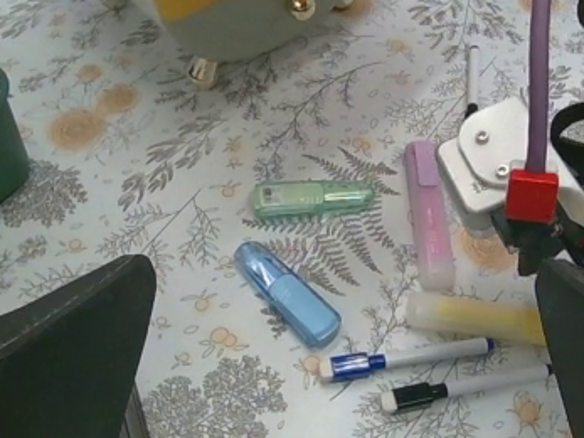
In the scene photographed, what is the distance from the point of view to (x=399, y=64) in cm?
55.0

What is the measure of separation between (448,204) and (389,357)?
0.130 metres

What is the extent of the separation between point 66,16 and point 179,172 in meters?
0.198

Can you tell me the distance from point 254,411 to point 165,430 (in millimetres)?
51

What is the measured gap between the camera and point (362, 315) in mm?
426

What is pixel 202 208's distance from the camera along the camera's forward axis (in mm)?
469

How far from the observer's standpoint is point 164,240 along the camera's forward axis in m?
0.454

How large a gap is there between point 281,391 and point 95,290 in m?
0.292

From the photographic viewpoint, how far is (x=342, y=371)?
15.54 inches

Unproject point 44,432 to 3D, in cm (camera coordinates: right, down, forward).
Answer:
(-3.7, 3.2, 10.4)

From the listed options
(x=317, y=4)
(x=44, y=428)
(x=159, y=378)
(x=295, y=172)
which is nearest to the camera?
(x=44, y=428)

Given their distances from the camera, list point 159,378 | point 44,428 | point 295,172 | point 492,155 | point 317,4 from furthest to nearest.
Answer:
point 317,4, point 295,172, point 159,378, point 492,155, point 44,428

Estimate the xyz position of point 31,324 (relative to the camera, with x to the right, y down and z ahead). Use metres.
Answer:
(-0.039, 0.016, 0.104)

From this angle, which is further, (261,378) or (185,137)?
(185,137)

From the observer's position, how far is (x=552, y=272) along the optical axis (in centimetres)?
13.8

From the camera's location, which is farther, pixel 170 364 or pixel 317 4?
pixel 317 4

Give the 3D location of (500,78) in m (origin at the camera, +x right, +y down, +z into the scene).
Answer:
(0.178, -0.119, 0.544)

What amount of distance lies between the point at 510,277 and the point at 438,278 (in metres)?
0.054

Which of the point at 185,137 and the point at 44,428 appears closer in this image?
the point at 44,428

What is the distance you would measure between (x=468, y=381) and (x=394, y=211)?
0.132 metres

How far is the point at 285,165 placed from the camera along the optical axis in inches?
19.28

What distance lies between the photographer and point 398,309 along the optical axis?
43.0cm

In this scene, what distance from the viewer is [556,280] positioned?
0.445 ft
